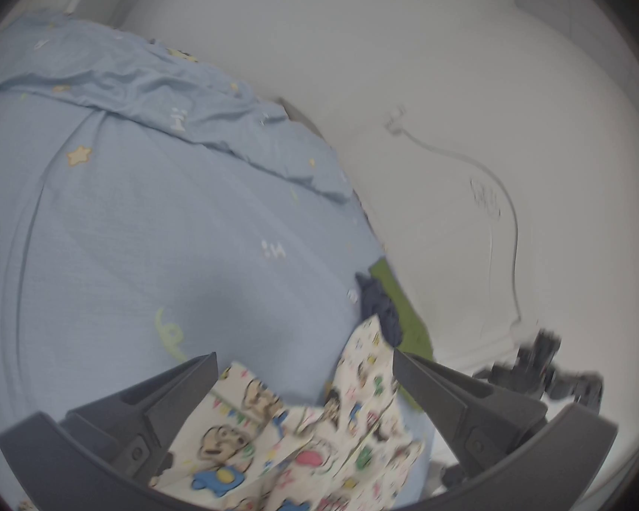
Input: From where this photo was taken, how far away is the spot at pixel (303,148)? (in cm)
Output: 52.8cm.
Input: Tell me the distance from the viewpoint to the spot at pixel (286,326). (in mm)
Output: It's 252mm away.
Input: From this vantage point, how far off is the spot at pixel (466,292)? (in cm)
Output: Close to 73.0cm.
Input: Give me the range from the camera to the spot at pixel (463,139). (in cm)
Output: Estimated at 75.4cm.
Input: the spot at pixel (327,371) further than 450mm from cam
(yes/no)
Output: No
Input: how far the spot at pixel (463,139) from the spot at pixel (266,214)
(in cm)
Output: roughly 105.7cm
